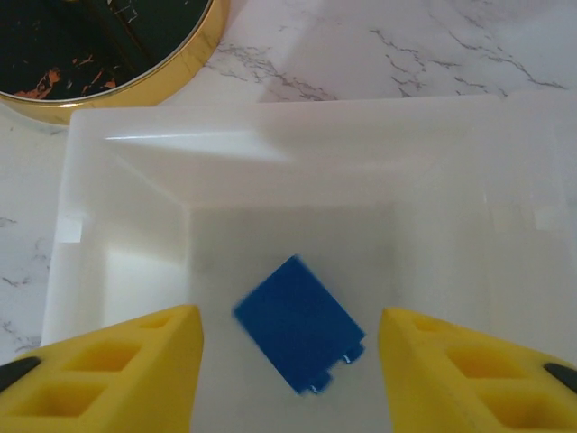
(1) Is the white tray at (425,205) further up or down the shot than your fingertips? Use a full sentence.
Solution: In the shot, the white tray at (425,205) appears further up.
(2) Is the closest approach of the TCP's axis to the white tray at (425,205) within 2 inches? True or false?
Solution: false
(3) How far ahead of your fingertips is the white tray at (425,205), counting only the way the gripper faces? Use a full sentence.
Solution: Projected onto the approach axis, the distance from the fingertips to the white tray at (425,205) comes to 7.4 centimeters.
